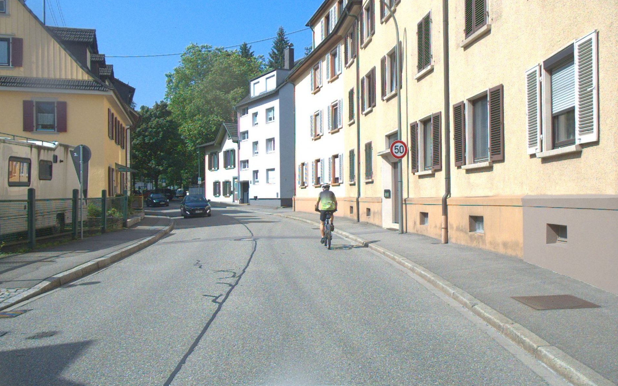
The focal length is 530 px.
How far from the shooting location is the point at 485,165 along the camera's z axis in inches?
460

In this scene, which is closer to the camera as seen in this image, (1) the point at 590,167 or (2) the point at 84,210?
(1) the point at 590,167

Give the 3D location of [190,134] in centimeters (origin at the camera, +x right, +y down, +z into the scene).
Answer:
(-1668, -779, 7409)

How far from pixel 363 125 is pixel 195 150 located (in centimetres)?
5311

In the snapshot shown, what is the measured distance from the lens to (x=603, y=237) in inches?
291

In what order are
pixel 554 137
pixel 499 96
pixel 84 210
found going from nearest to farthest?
1. pixel 554 137
2. pixel 499 96
3. pixel 84 210

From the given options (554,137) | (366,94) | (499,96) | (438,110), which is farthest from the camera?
(366,94)

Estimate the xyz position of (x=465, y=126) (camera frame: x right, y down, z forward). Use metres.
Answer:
(3.82, -1.55, 12.91)

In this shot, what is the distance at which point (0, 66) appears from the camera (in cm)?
2322

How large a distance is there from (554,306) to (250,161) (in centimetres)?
4941

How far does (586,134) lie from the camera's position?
787 cm

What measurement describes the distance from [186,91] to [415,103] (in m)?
63.7

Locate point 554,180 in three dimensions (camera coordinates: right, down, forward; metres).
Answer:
(4.23, -0.21, 9.07)

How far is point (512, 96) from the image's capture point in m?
10.6

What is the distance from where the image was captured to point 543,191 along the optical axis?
31.2 feet

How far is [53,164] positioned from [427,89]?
41.3 ft

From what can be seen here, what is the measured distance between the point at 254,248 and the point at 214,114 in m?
59.6

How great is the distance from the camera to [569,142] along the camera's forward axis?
8782mm

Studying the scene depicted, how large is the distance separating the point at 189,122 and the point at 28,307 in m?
70.5

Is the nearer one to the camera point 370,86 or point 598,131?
point 598,131

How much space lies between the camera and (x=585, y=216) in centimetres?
788

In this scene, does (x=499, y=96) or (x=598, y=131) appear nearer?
(x=598, y=131)

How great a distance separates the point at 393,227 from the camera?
20.0 metres
